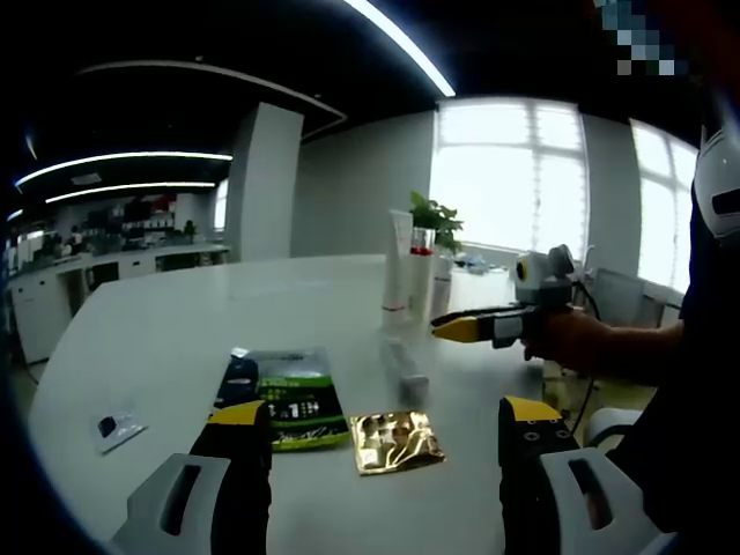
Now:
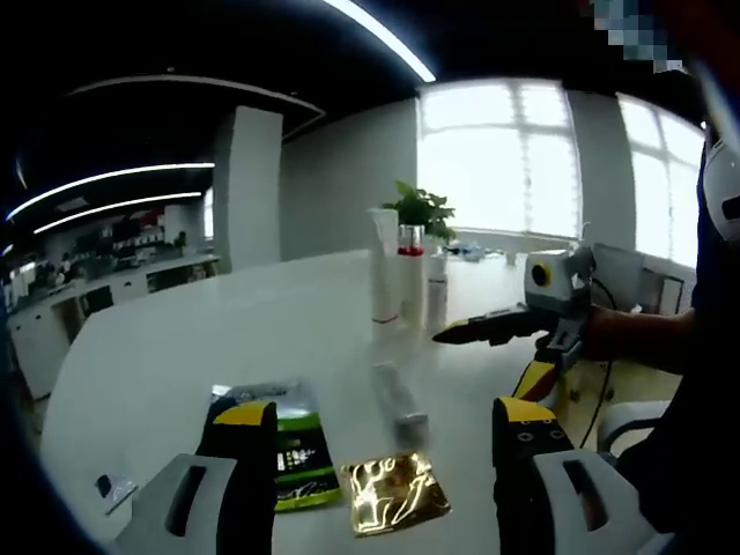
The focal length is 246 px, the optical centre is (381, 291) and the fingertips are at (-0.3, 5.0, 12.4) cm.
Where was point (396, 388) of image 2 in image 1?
[403, 358]
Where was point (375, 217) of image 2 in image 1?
[393, 218]
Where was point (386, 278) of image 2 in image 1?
[398, 272]
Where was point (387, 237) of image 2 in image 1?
[402, 235]
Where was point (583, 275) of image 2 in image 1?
[559, 275]
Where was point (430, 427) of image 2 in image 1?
[430, 390]
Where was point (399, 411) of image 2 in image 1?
[403, 373]
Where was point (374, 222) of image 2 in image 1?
[392, 221]
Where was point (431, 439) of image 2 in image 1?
[430, 403]
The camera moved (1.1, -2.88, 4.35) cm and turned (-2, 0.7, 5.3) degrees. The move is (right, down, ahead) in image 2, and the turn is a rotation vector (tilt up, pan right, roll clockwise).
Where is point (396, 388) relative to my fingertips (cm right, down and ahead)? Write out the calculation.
Match in image 1: (403, 358)
Lens distortion: too large to triangulate
Estimated depth ≈ 20.3 cm
Right of the camera ≈ 1.3 cm
Down from the camera ≈ 8.5 cm
Offset = (right, down, depth) − fingertips = (1.3, 8.5, 20.3) − (-0.3, 5.0, 12.4) = (1.6, 3.5, 7.9) cm
Would the fingertips close on that exact spot? no
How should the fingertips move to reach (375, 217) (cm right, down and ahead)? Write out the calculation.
Match in image 1: (393, 218)
Lens distortion: too large to triangulate
Estimated depth ≈ 30.1 cm
Right of the camera ≈ -0.8 cm
Down from the camera ≈ -9.3 cm
Offset = (right, down, depth) − fingertips = (-0.8, -9.3, 30.1) − (-0.3, 5.0, 12.4) = (-0.5, -14.3, 17.7) cm
Would the fingertips close on that exact spot? no
